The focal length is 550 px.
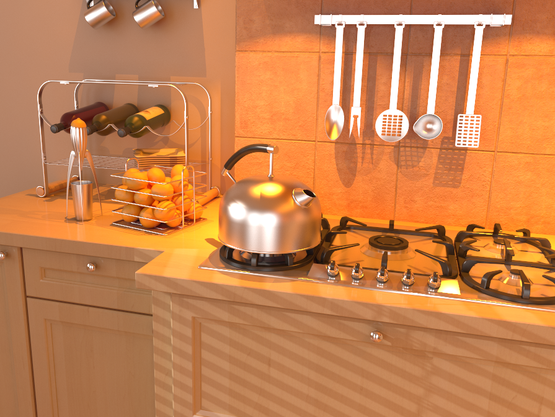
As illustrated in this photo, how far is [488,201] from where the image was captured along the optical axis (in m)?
1.57

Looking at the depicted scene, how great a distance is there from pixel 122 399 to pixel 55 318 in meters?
0.29

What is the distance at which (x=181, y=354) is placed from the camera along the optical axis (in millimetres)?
1221

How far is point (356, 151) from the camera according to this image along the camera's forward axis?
5.32ft

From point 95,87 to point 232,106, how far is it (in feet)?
1.70

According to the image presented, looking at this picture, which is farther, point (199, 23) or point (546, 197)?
point (199, 23)

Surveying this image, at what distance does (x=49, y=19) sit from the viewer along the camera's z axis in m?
1.92

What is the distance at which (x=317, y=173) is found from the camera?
167cm

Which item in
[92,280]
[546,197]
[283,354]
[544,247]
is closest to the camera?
[283,354]

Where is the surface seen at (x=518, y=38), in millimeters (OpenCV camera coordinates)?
(629, -443, 1451)

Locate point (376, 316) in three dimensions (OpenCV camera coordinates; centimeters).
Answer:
(19, 21, 107)

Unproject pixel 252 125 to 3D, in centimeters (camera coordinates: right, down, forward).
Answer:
(-8, -25, 168)

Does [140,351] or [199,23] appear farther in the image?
[199,23]

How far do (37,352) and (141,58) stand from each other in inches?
39.4

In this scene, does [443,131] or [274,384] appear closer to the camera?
[274,384]

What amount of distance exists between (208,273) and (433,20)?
0.89 metres

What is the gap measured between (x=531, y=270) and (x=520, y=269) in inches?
0.9

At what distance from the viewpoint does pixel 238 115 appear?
1.68 meters

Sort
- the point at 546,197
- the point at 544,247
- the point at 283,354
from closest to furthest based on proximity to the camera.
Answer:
the point at 283,354, the point at 544,247, the point at 546,197

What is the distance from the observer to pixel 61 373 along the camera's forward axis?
60.2 inches

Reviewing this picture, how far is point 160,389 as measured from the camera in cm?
129

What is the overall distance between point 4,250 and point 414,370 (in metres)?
1.09

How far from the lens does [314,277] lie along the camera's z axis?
3.83 ft
